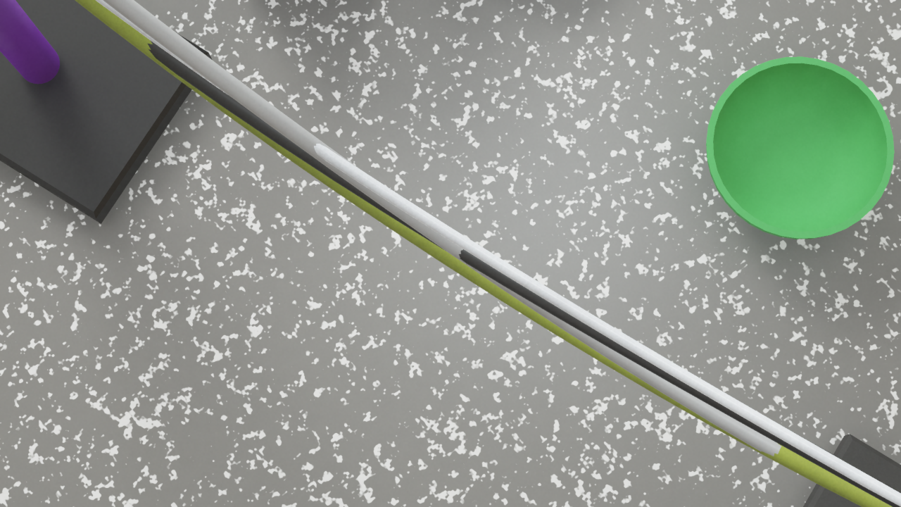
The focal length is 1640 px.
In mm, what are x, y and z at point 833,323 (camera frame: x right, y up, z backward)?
(172, -31, -736)

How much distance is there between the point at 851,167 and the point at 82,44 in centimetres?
35.3

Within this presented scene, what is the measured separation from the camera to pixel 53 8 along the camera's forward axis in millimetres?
750

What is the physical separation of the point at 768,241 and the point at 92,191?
0.305 metres

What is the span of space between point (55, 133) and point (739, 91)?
308mm

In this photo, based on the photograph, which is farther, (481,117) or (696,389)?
(481,117)

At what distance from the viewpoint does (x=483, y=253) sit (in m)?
0.536

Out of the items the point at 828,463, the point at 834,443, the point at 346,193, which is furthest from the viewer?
the point at 834,443

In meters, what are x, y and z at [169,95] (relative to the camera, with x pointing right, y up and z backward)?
(-0.127, 0.072, -0.742)

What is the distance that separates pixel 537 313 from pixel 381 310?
174 mm

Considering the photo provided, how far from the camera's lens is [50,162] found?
29.01 inches

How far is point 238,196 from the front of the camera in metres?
0.749

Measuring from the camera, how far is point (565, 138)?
29.64 inches

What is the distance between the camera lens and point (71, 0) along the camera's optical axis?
0.751m

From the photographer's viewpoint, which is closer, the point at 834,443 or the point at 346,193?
the point at 346,193

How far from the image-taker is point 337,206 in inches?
29.43

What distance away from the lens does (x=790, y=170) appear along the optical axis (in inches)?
29.34
